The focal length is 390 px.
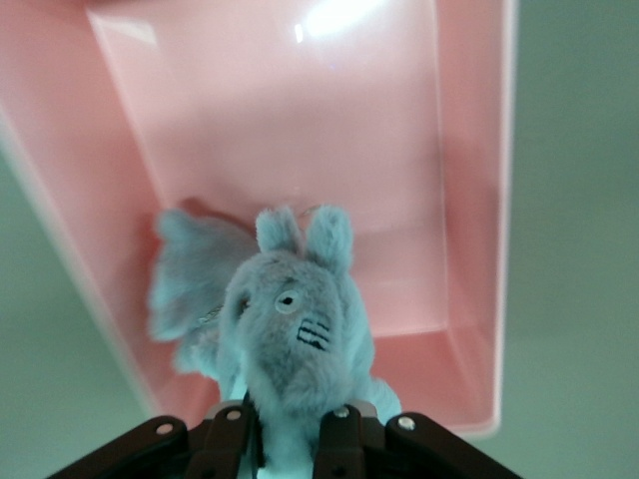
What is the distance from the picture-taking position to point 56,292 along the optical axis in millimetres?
350

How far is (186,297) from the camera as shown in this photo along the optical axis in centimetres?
24.7

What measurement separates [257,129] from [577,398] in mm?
391

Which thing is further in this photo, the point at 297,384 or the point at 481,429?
the point at 481,429

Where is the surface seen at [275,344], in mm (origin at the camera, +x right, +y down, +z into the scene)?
(-16, 36, 135)

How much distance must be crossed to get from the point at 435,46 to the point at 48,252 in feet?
1.138

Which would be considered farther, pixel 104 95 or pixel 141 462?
pixel 104 95

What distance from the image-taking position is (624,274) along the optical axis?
309 mm

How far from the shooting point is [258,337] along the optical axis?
0.455 ft

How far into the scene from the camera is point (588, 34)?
0.235 m

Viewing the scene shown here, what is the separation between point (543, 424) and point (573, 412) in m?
0.031

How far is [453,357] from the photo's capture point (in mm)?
320

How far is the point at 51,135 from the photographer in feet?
0.703

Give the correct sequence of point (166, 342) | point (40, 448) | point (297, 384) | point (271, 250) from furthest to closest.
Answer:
point (40, 448), point (166, 342), point (271, 250), point (297, 384)

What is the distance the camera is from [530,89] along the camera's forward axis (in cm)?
25.1

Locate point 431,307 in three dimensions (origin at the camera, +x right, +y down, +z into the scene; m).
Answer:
(0.095, 0.058, 0.335)

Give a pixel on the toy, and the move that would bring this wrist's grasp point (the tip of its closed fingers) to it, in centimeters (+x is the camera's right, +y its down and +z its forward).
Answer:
(299, 328), offset (0.3, -2.8, -2.6)

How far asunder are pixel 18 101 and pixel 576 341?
0.442 metres
